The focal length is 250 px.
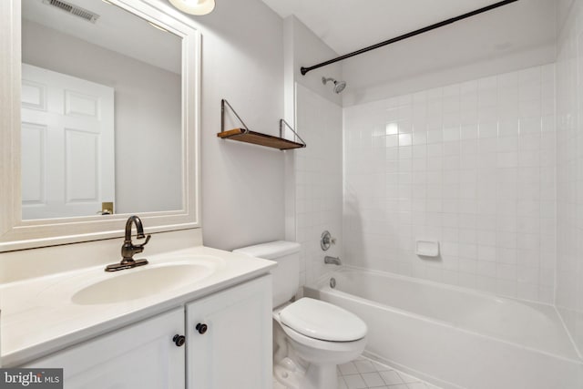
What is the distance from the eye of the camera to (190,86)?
1295 mm

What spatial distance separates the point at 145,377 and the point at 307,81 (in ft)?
6.61

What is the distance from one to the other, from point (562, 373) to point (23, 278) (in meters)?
2.25

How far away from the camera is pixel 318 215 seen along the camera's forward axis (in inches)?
83.7

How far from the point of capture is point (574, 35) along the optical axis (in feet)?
4.22

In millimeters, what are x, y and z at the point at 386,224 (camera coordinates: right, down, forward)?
(879, 278, 2279)

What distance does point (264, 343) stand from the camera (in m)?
1.00

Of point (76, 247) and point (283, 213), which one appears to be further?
point (283, 213)

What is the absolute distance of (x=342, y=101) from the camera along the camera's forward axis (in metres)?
2.50

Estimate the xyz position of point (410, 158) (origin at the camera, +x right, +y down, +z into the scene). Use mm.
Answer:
(1038, -310, 2156)

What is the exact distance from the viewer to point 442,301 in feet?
6.37

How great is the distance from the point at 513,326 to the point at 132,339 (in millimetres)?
2192

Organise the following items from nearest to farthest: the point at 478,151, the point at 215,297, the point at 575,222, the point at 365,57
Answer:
the point at 215,297 < the point at 575,222 < the point at 478,151 < the point at 365,57

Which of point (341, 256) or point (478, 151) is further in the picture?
point (341, 256)

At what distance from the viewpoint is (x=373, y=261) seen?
2.34m

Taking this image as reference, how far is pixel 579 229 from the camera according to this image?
121cm

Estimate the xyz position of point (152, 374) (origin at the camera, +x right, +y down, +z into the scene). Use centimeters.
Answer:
(-37, 48, 66)

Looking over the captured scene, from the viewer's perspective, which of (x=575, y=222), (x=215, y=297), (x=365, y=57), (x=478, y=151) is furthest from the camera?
(x=365, y=57)

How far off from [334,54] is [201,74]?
4.91 feet

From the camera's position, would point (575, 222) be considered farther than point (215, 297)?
Yes

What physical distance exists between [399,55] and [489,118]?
925 millimetres

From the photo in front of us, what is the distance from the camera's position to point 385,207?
7.50ft

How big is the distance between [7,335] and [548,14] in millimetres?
2929
